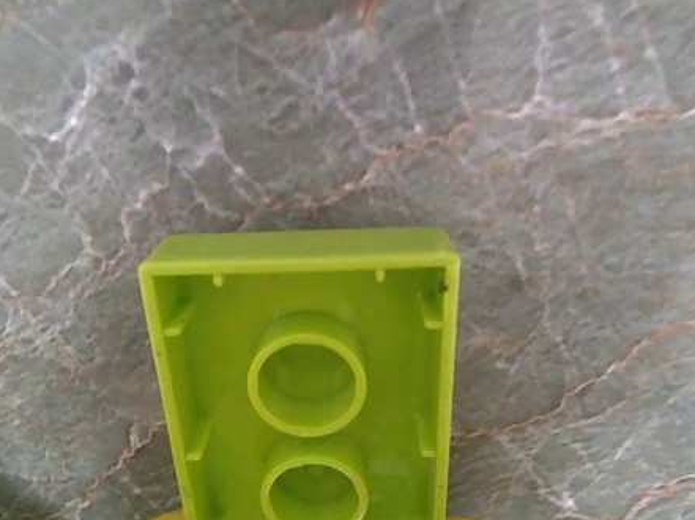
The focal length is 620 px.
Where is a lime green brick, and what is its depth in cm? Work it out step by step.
Position in the image: (308, 416)
Endpoints: (174, 455), (446, 455)
Apparent size = 446 − 174 = 272 px
True size ≈ 3.2 cm
Distance = focal length × true size / apparent size = 620 × 3.2 / 272 = 7.3 cm
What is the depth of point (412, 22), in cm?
6.6
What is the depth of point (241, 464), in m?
0.08
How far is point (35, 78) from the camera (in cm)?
6.8
